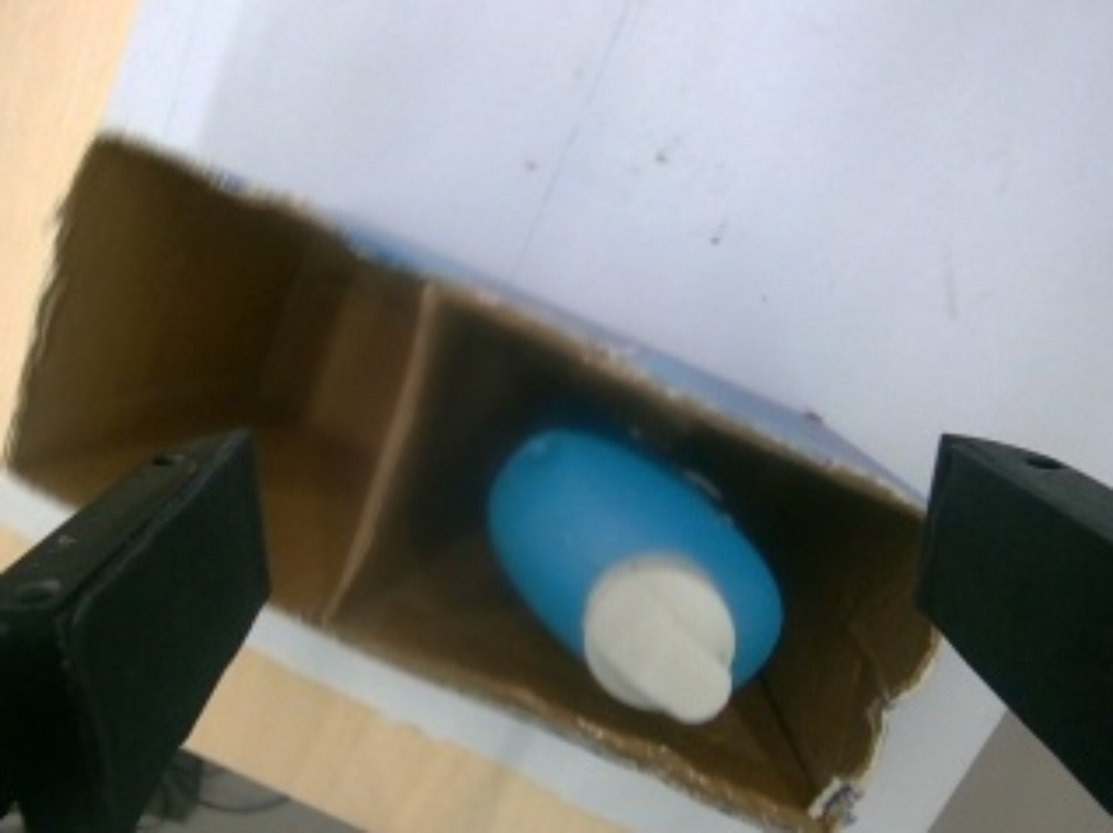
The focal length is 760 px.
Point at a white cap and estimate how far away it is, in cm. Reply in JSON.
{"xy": [656, 624], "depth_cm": 16.4}
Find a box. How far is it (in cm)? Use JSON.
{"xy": [229, 320], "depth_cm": 31.1}
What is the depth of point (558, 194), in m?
0.34
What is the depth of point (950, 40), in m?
0.31
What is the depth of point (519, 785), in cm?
39.0
